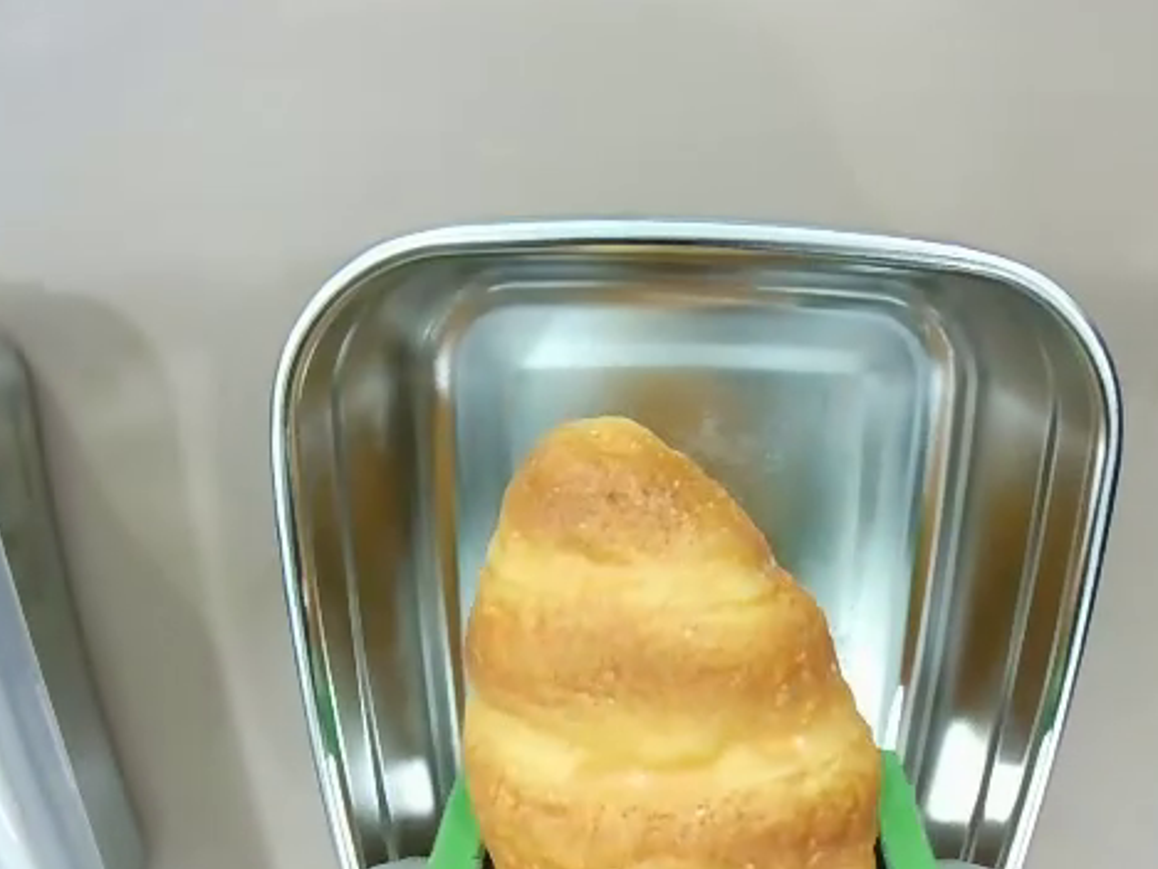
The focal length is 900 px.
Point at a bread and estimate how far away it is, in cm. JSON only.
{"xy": [674, 773], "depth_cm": 9.8}
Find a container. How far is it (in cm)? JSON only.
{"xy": [16, 860], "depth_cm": 14.7}
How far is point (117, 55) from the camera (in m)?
0.15
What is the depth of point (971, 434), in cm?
16.9
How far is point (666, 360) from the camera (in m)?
0.17
